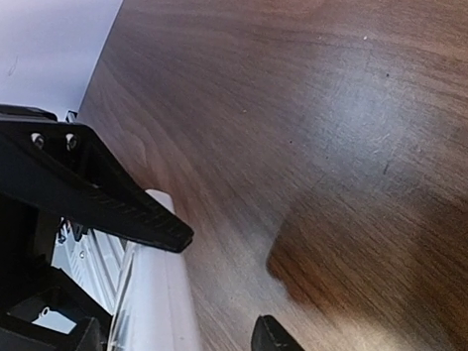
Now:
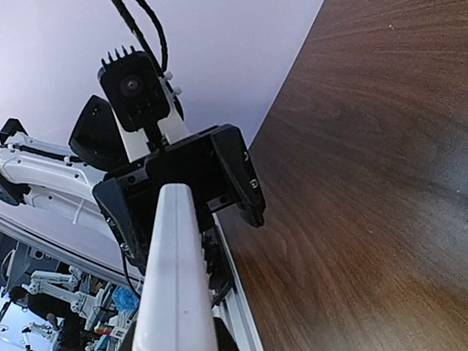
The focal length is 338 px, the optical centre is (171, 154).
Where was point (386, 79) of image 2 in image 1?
out of view
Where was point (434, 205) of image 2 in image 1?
[332, 61]
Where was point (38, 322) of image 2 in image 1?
out of view
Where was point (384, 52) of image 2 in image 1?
out of view
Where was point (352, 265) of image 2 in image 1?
[225, 158]
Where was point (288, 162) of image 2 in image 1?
[140, 51]
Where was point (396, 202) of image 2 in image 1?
[274, 67]
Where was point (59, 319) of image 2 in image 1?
out of view
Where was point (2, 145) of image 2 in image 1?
out of view
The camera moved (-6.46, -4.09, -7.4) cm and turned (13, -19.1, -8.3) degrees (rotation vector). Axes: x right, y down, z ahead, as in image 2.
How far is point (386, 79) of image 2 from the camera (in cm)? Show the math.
Same point in image 1: out of view, so can't triangulate
Depth ≈ 33.2 cm
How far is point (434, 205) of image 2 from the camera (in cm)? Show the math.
Same point in image 1: (332, 61)
Lens distortion: too large to triangulate
Depth ≈ 21.0 cm
